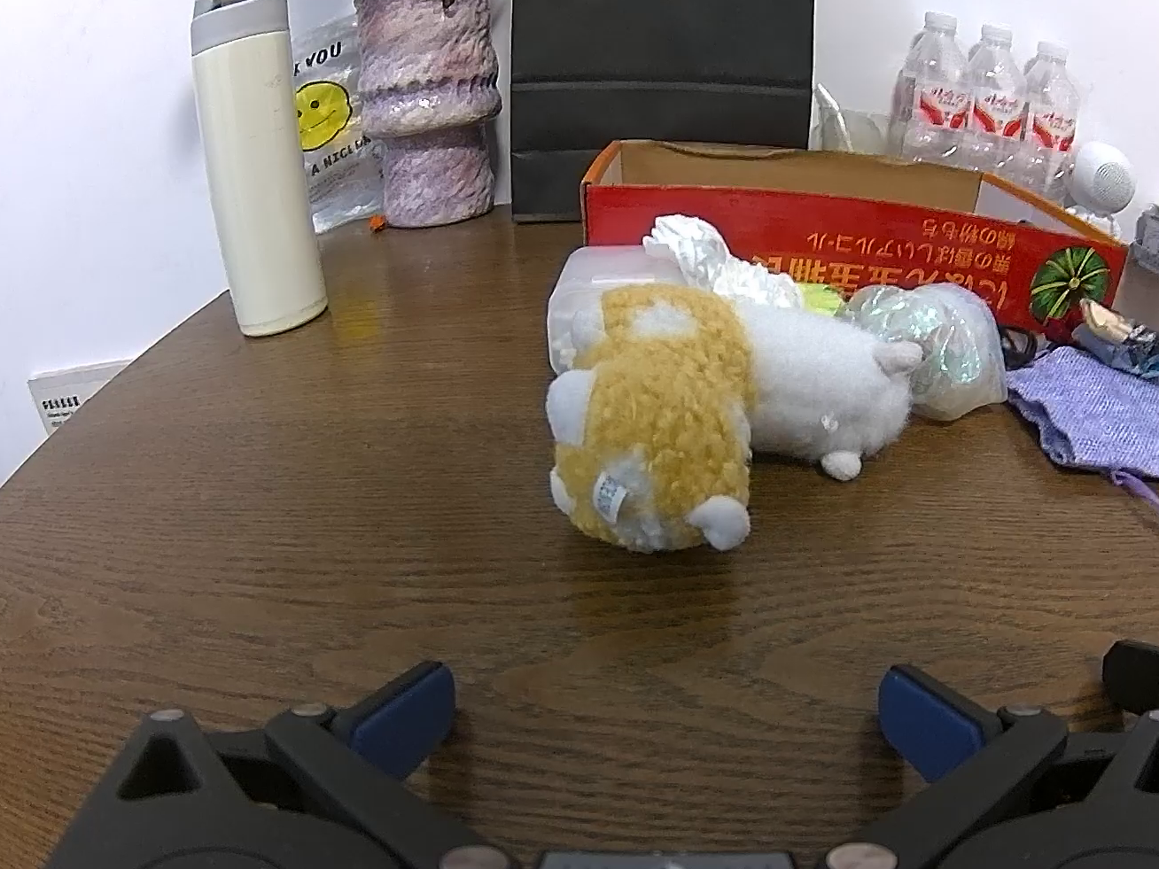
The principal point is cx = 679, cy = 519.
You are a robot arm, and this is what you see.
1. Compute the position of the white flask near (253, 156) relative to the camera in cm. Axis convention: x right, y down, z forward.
(-23.9, -20.2, 28.3)
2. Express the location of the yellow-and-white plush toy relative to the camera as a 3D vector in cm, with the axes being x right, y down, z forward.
(-0.6, -2.2, 16.5)
